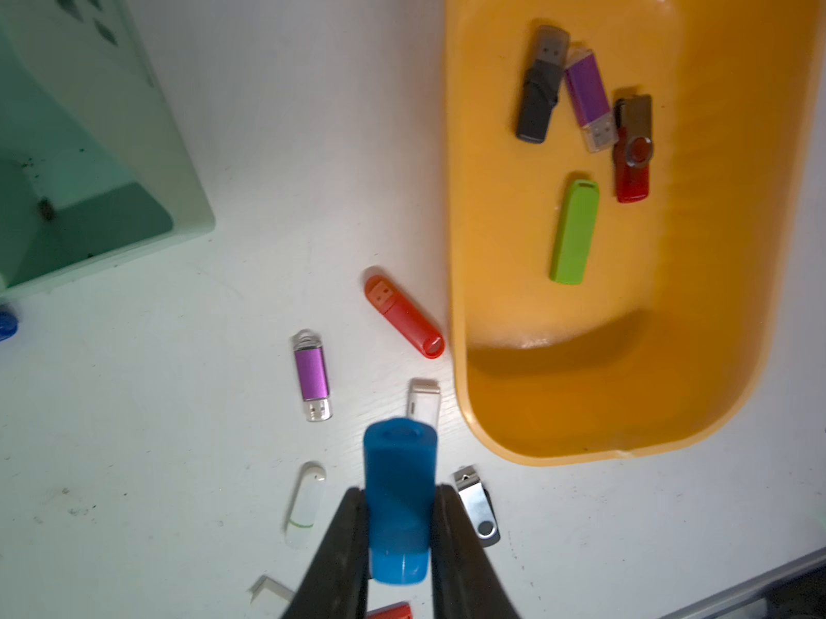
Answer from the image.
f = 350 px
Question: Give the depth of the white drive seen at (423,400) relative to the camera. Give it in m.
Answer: Around 0.227 m.

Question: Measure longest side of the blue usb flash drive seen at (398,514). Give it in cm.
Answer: Estimated 4.1 cm.

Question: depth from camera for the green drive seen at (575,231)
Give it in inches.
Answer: The camera is 8.2 in from the green drive seen at (575,231).

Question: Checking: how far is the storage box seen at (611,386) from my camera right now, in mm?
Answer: About 235 mm.

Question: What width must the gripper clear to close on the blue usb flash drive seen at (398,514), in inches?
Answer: Approximately 0.6 in.

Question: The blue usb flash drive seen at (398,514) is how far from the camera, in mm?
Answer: 84 mm.

